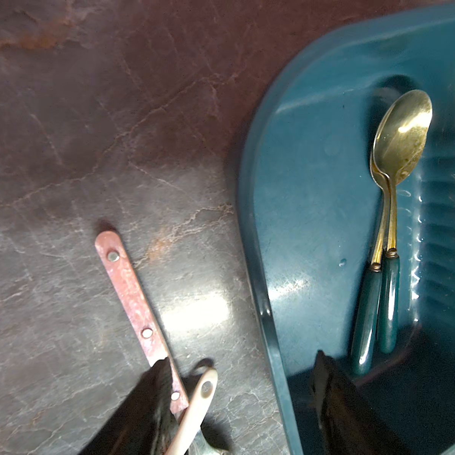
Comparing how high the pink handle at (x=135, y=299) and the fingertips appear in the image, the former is higher.
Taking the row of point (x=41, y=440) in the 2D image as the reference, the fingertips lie above it.
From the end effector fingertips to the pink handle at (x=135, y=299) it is 0.073m.
